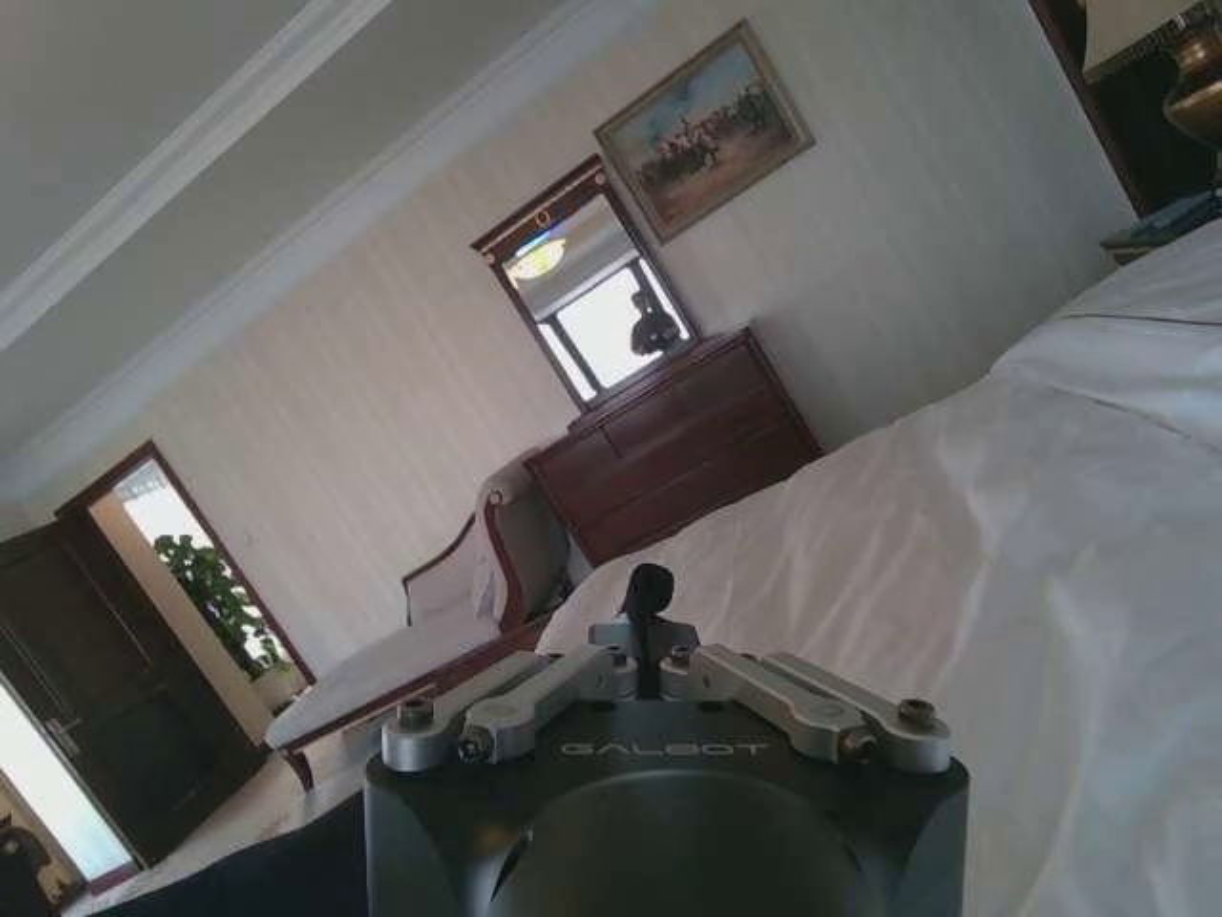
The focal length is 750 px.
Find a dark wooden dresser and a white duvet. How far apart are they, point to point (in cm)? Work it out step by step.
Dark wooden dresser: at (707, 430), depth ≈ 319.4 cm
White duvet: at (1003, 558), depth ≈ 82.5 cm
Difference across the image ≈ 25.1 cm
Depth difference = 319.4 − 82.5 = 236.9 cm
Total distance = √(difference across the image² + depth difference²) = √(25.1² + 236.9²) = 238.2 cm
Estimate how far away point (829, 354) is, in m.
3.50
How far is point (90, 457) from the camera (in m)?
4.49
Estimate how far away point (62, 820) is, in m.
4.05
